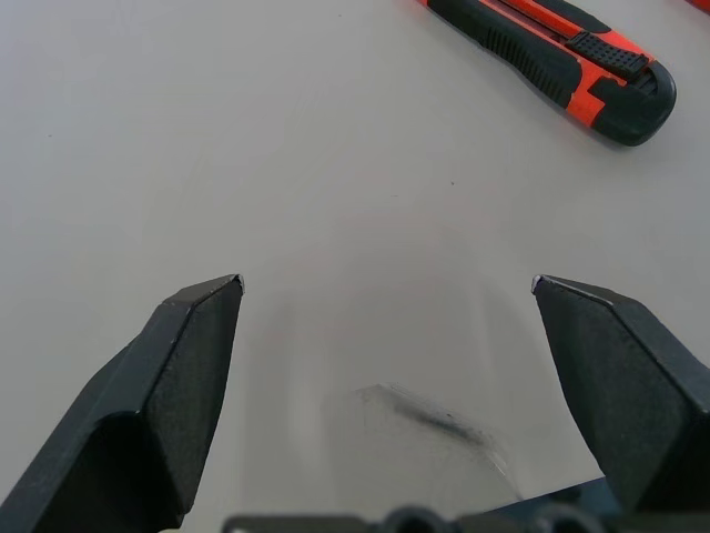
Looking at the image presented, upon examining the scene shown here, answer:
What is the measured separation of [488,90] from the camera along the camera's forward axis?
18.7 centimetres

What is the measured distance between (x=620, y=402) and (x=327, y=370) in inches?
3.70

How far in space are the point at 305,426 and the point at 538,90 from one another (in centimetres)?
16.4

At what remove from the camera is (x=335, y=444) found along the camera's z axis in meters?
0.139

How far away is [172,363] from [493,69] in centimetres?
18.4

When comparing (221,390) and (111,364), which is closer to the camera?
(111,364)

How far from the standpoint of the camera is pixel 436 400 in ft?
0.462

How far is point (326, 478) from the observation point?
0.136 meters

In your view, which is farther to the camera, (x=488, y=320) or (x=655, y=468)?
(x=488, y=320)

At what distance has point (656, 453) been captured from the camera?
0.063 metres

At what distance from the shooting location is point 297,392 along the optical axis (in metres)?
0.146

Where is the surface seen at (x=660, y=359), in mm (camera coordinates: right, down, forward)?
(45, 13, 63)

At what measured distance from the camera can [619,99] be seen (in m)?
0.166

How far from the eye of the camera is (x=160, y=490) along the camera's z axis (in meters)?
0.064

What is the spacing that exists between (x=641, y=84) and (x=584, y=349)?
140 millimetres

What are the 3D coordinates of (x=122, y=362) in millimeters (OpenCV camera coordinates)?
(-34, 14, 64)

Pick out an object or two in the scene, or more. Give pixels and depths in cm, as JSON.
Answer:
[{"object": "knife", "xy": [555, 50], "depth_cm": 17.5}]

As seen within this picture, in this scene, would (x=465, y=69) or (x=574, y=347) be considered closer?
(x=574, y=347)
